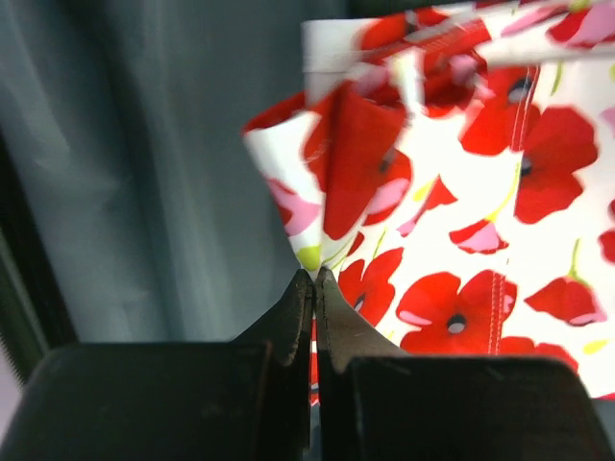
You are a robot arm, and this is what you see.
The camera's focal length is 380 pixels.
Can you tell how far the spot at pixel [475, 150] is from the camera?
Approx. 17.0 centimeters.

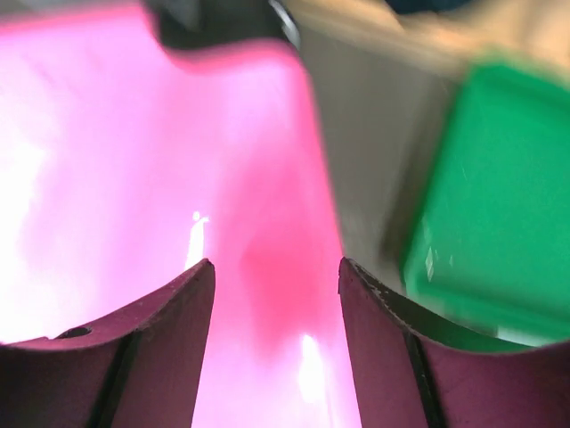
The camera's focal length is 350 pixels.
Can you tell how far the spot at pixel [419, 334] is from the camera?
Approx. 7.2 centimeters.

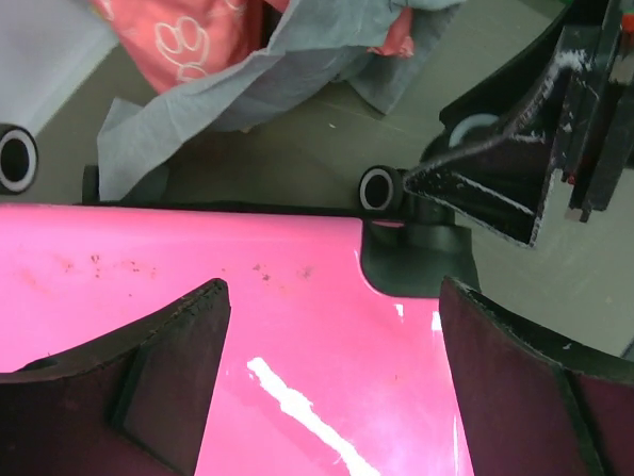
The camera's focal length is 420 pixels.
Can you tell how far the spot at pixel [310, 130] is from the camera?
Approx. 49.6 centimeters.

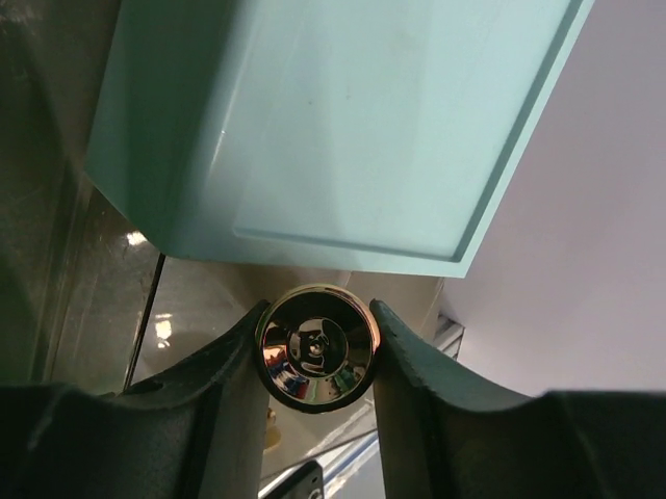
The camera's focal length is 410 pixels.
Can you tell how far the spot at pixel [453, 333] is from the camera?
Approx. 46.1 centimeters.

